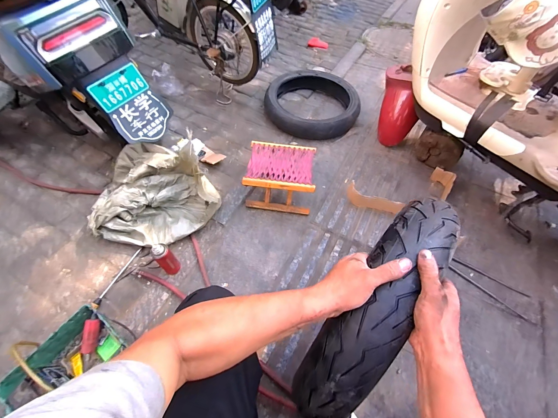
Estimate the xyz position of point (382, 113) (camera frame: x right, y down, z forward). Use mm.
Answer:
(557, -517, 1393)

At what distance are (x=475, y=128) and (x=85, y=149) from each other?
180.7 cm

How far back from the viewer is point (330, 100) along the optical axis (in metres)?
1.745

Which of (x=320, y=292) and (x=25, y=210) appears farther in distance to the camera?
(x=25, y=210)

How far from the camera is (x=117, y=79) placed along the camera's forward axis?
0.925 m

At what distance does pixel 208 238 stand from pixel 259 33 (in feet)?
3.307

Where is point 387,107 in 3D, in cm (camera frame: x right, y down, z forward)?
(57.4, -53.6, 136.8)

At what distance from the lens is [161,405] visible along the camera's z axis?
272mm

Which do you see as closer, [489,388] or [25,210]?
[489,388]

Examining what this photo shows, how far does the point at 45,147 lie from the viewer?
1322 millimetres

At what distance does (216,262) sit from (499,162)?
47.71 inches

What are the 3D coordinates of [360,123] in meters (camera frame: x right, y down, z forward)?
(0.499, -0.528, 1.585)

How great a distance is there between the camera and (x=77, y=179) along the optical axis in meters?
1.185

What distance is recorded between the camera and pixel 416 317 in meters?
0.368

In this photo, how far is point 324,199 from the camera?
123.3 centimetres

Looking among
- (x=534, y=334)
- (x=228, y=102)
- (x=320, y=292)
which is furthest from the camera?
(x=228, y=102)

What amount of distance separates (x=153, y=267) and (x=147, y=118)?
0.588 metres

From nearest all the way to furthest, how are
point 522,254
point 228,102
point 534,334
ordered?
point 534,334, point 522,254, point 228,102

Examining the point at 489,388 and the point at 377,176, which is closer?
the point at 489,388

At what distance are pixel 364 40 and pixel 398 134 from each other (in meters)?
1.474

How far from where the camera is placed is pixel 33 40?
0.765 metres

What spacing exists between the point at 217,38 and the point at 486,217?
159.0 centimetres

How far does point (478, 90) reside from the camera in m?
1.084
